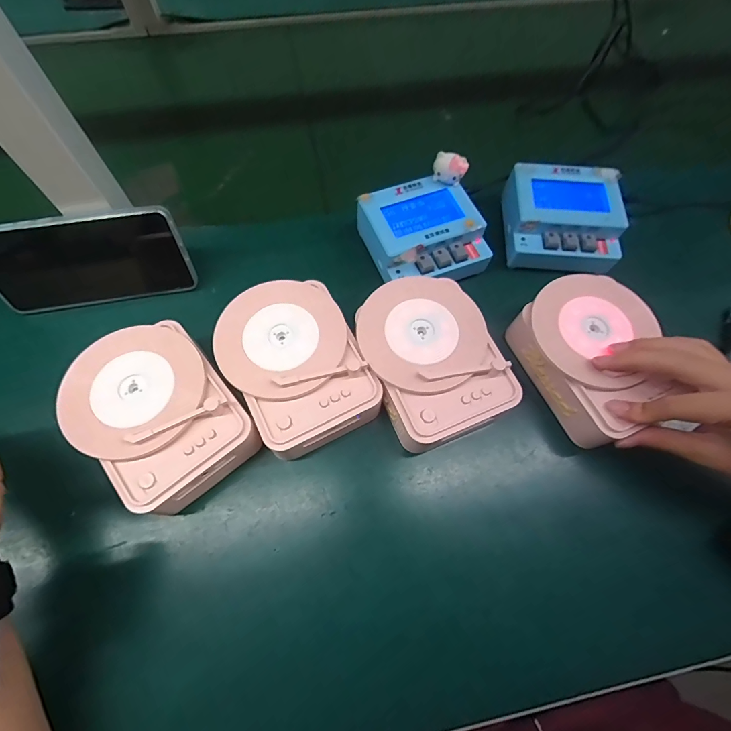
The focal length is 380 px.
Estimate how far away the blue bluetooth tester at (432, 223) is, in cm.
36.6
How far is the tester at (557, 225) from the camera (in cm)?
37.3
